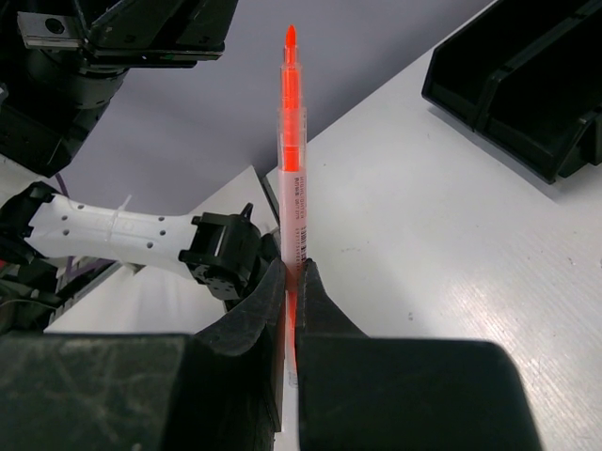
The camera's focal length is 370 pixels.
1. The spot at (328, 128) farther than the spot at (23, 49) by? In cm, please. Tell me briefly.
Estimated 44.8 cm.
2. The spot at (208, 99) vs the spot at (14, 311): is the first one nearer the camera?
Yep.
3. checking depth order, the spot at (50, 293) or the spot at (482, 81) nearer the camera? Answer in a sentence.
The spot at (482, 81) sits closer.
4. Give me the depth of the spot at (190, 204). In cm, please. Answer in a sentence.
I'd say 72.5 cm.
